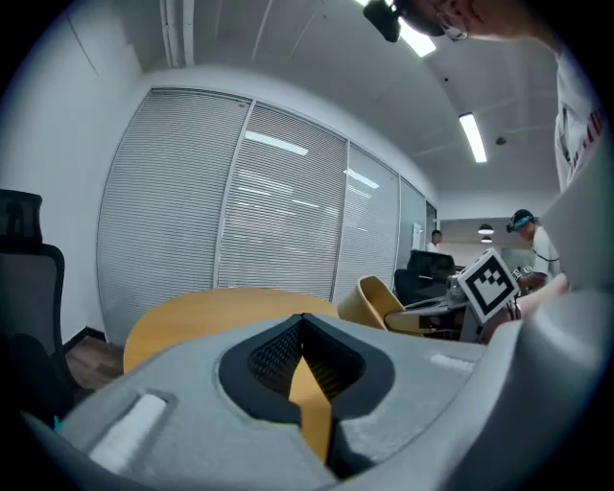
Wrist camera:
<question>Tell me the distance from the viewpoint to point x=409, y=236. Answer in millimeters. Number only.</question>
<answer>2147</answer>
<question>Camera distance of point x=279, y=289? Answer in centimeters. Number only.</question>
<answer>120.4</answer>
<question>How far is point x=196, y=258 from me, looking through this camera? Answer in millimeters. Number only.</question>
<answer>902</answer>
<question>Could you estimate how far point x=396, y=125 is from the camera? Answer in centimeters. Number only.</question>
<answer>199.6</answer>
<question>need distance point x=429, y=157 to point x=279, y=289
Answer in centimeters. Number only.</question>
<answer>418.3</answer>
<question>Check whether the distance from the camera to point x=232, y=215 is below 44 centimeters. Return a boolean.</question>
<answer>false</answer>
